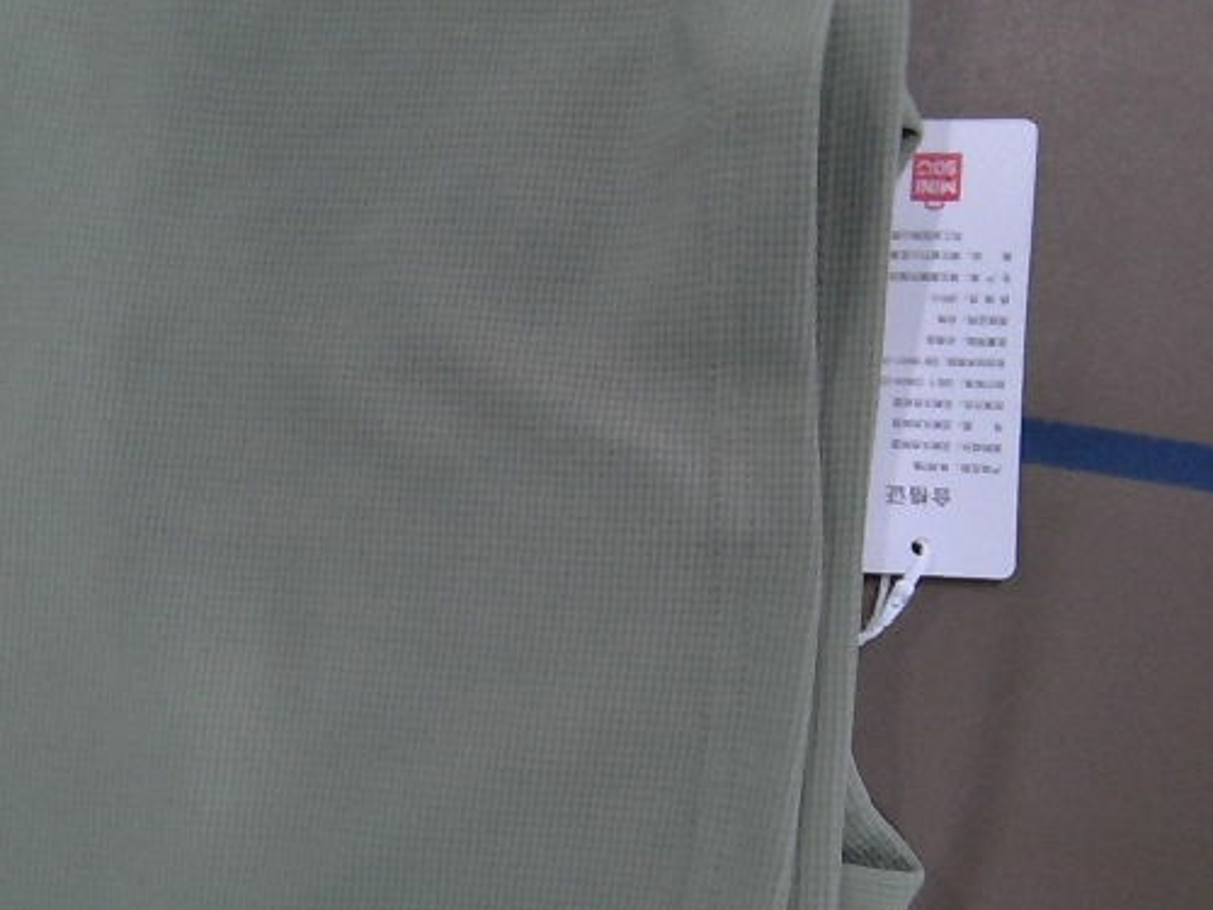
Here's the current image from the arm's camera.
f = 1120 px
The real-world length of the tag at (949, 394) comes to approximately 101 millimetres.
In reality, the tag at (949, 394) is 29 millimetres wide.
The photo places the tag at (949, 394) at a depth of 247 millimetres.
